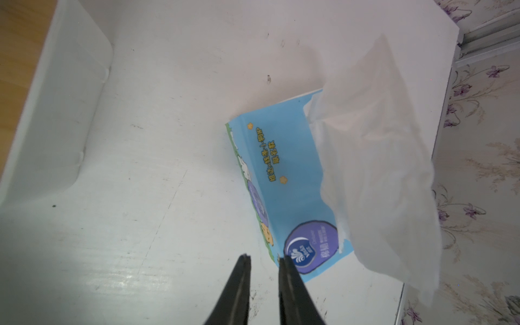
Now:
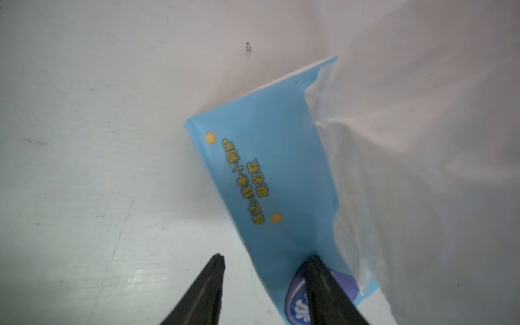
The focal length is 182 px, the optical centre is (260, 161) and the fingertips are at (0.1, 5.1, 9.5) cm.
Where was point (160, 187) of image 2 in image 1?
[203, 165]
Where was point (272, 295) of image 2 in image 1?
[276, 239]
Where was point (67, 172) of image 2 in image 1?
[150, 147]
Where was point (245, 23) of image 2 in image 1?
[267, 63]
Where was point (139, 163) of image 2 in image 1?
[192, 147]
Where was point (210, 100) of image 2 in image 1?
[241, 110]
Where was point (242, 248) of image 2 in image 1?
[251, 205]
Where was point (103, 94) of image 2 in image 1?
[178, 101]
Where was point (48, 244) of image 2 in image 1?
[132, 193]
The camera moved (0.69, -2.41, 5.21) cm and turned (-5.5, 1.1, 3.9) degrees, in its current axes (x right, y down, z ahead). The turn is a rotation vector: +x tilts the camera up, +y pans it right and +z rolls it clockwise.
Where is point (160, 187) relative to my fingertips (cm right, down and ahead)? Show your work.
Same point in image 1: (203, 165)
Lens distortion: small
With the camera's turn undone = (203, 165) rotated by (5.5, -1.1, -3.9) degrees = (199, 152)
Disparity in x = 199 − 160 = 39 px
Pixels from centre = 199 − 260 = -61 px
Depth = (focal length × move right − pixels from centre × move ahead) ÷ disparity = (182 × 0.69 − (-61) × 5.21) ÷ 39 = (125.58 − (-317.81)) ÷ 39 = 443.39 ÷ 39 = 11.4 cm
Right of the camera = (x − centre x) × depth ÷ focal length = (160 − 260) × 11.4 ÷ 182 = -6.3 cm
Down from the camera = (y − centre y) × depth ÷ focal length = (187 − 161) × 11.4 ÷ 182 = 1.6 cm
Offset = (right, down, depth) − fingertips = (-6.3, 1.6, 11.4) − (0.1, 5.1, 9.5) = (-6.4, -3.5, 1.9) cm
Would the fingertips close on that exact spot? no
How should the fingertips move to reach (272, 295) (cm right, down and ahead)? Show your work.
Same point in image 1: (276, 239)
Lens distortion: small
With the camera's turn undone = (276, 239) rotated by (5.5, -1.1, -3.9) degrees = (276, 218)
Disparity in y = 218 − 295 = -77 px
Pixels from centre = 218 − 161 = 57 px
Depth = (focal length × move down − pixels from centre × move ahead) ÷ disparity = (182 × (-2.41) − 57 × 5.21) ÷ (-77) = (-438.62 − 296.97) ÷ (-77) = -735.59 ÷ (-77) = 9.6 cm
Right of the camera ≈ 0.6 cm
Down from the camera ≈ 6.6 cm
Offset = (right, down, depth) − fingertips = (0.6, 6.6, 9.6) − (0.1, 5.1, 9.5) = (0.5, 1.5, 0.1) cm
Would the fingertips close on that exact spot? maybe
